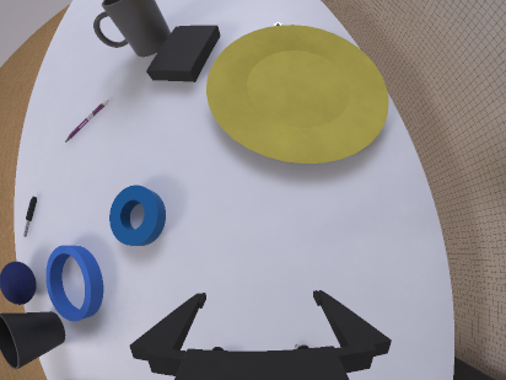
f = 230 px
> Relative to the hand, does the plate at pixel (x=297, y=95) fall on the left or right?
right
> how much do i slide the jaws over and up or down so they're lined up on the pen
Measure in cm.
left by 25.9, then up by 18.2
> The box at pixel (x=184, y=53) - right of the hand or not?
no
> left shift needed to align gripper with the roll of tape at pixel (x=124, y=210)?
yes
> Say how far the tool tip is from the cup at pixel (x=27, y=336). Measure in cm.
29.3
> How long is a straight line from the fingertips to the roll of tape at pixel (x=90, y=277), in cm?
20.1
